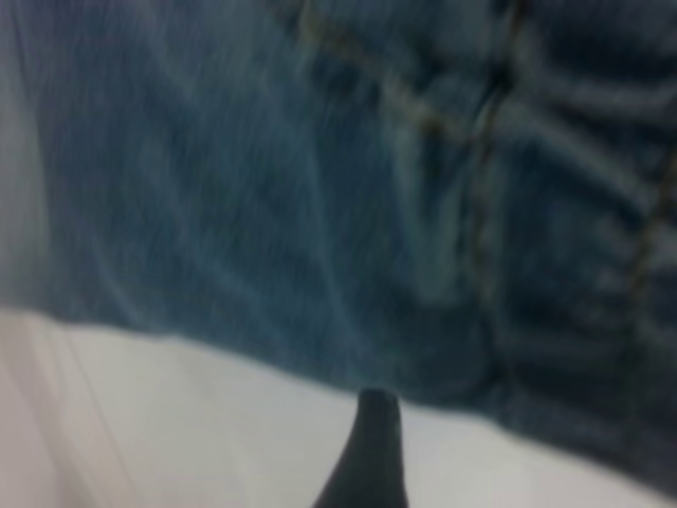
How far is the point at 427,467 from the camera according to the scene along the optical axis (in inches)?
8.04

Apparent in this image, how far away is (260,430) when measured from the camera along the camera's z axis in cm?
26.2

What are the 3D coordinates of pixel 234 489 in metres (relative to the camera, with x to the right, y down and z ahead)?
(-0.046, 0.107, 0.302)

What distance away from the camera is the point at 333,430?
227 mm

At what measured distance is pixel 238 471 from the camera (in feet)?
0.958

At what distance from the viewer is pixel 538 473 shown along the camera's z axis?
17.5 centimetres

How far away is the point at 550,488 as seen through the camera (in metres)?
0.175

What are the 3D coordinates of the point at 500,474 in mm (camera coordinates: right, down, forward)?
(48, 61, 185)

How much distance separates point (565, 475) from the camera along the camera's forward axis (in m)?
0.170

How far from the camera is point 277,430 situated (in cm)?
25.3

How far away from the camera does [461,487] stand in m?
0.198
